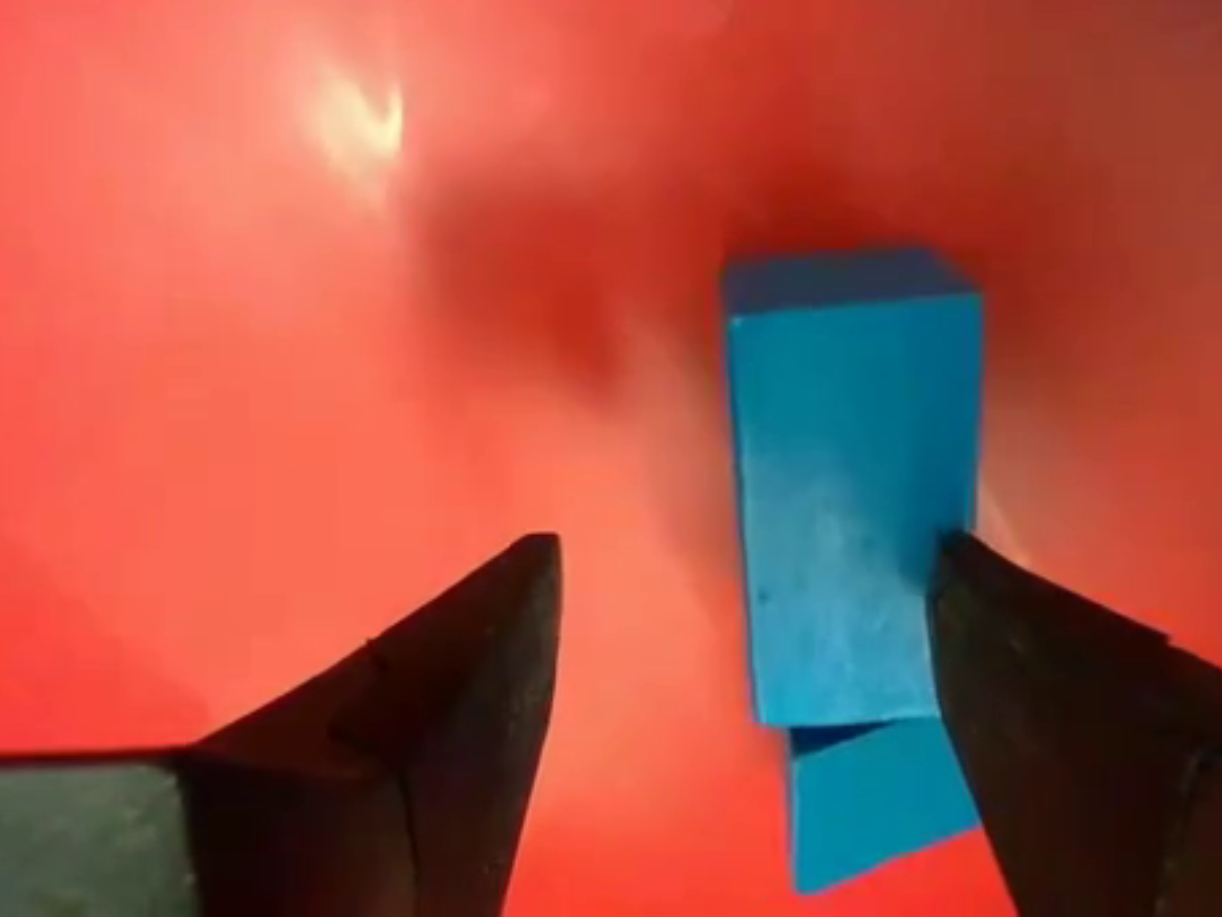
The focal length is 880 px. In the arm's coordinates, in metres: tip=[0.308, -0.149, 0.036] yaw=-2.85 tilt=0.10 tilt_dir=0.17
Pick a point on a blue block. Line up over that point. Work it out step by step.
Blue block: pixel (851, 473)
Spot straight below the gripper: (760, 566)
Gap right in the picture: about 0.011 m
Gap up in the picture: about 0.012 m
Picture right, in the arm's axes = (cos(yaw), sin(yaw)) = (cos(-2.85), sin(-2.85)) = (-0.958, -0.287)
Picture up, in the arm's axes = (-sin(yaw), cos(yaw)) = (0.287, -0.958)
Move = gap right * picture right + gap up * picture up = 0.011 * (-0.958, -0.287) + 0.012 * (0.287, -0.958) = (-0.007, -0.015) m
Goal = tip + move = (0.308, -0.149) + (-0.007, -0.015) = (0.301, -0.164) m
Distance to move = sqrt((-0.007)^2 + (-0.015)^2) = 0.017 m
Lined up before the move (within 0.02 m)? 0.017 < 0.02, so yes
